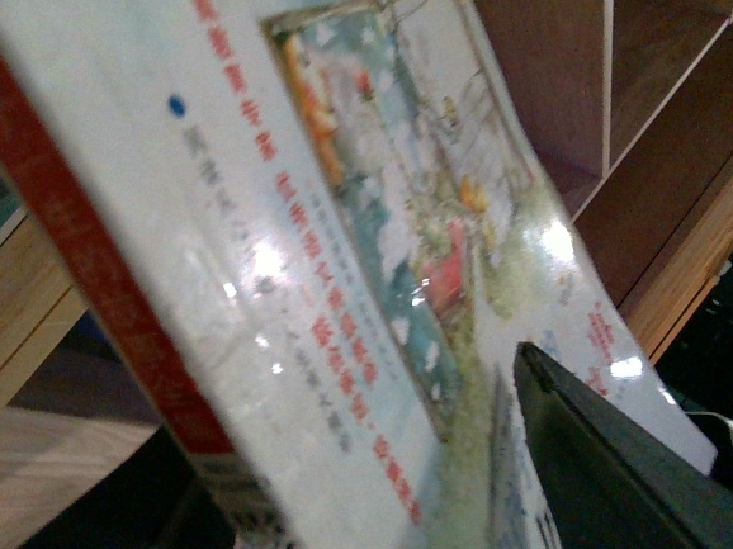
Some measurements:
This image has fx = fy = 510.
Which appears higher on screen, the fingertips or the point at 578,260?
the point at 578,260

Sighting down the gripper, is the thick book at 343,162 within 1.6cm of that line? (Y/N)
N

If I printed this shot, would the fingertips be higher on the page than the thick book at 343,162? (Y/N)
N

